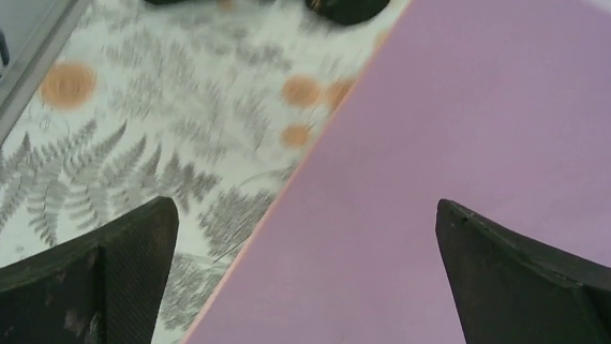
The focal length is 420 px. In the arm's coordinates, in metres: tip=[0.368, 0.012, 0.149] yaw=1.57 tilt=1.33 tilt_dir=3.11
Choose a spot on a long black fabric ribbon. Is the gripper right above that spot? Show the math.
Long black fabric ribbon: at (356, 5)
Spot straight below the gripper: (281, 277)
Error right in the image ≈ 0.057 m
Error up in the image ≈ 0.228 m
Image right, in the arm's axes = (cos(yaw), sin(yaw)) = (cos(1.57), sin(1.57)) = (0.001, 1.000)
Image up, in the arm's axes = (-sin(yaw), cos(yaw)) = (-1.000, 0.001)
Move = error right × image right + error up × image up = 0.057 × (0.001, 1.000) + 0.228 × (-1.000, 0.001) = (-0.228, 0.057) m
Target = tip + move = (0.368, 0.012) + (-0.228, 0.057) = (0.140, 0.069) m
Distance to move = √((-0.228)² + 0.057²) = 0.235 m
Lined up (within 0.02 m)? 0.235 ≥ 0.02, so no
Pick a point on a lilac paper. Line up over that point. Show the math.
Lilac paper: at (502, 102)
Spot straight below the gripper: (281, 277)
Error right in the image ≈ 0.179 m
Error up in the image ≈ 0.145 m
Image right, in the arm's axes = (cos(yaw), sin(yaw)) = (cos(1.57), sin(1.57)) = (0.001, 1.000)
Image up, in the arm's axes = (-sin(yaw), cos(yaw)) = (-1.000, 0.001)
Move = error right × image right + error up × image up = 0.179 × (0.001, 1.000) + 0.145 × (-1.000, 0.001) = (-0.145, 0.179) m
Target = tip + move = (0.368, 0.012) + (-0.145, 0.179) = (0.223, 0.191) m
Distance to move = √((-0.145)² + 0.179²) = 0.230 m
Lined up to begin with (within 0.02 m)? 0.230 ≥ 0.02, so no
